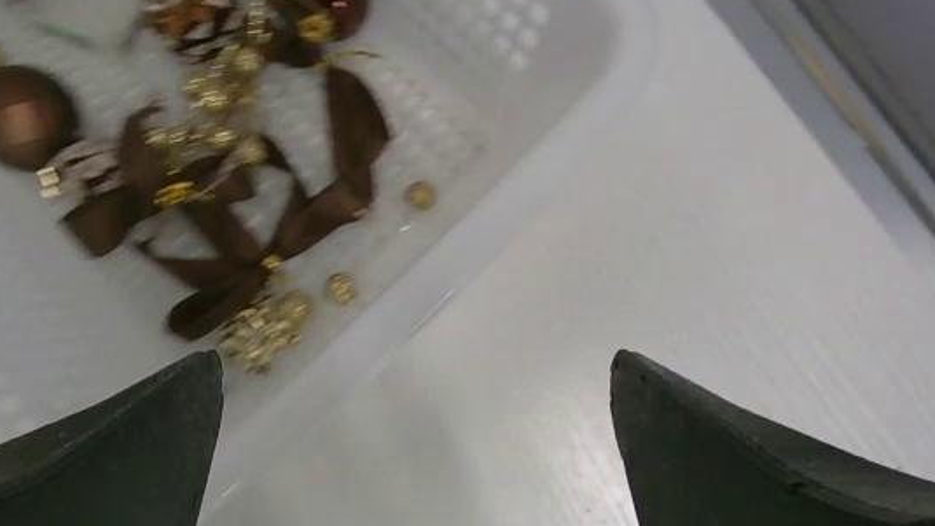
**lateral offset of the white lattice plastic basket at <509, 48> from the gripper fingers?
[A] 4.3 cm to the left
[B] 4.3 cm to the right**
B

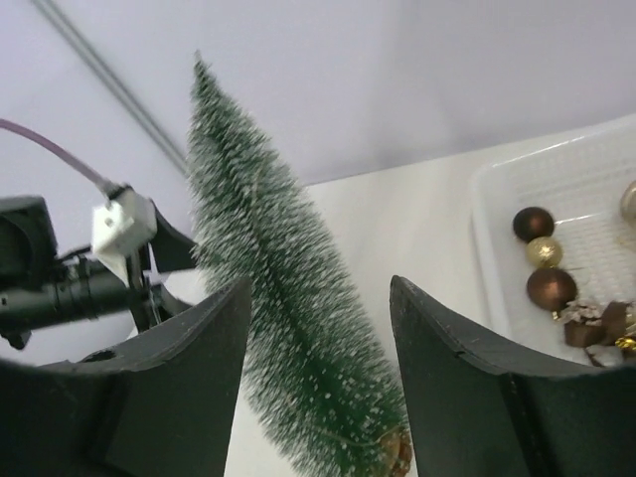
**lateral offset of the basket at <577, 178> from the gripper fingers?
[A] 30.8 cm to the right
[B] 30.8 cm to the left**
A

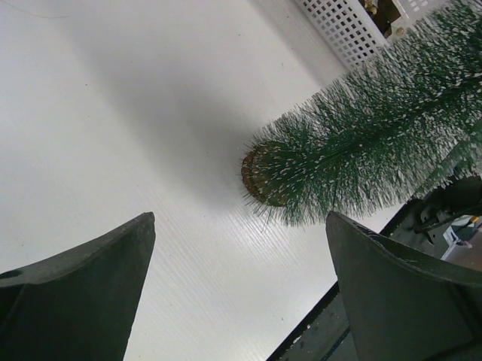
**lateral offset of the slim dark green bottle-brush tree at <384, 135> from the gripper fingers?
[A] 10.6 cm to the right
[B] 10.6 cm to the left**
A

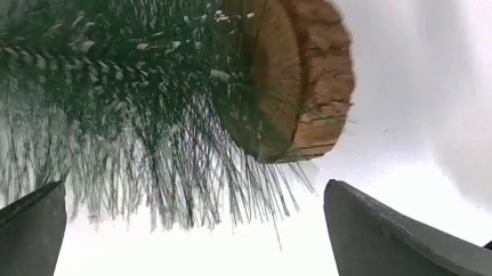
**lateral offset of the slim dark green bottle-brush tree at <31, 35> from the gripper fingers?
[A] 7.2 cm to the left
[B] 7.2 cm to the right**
A

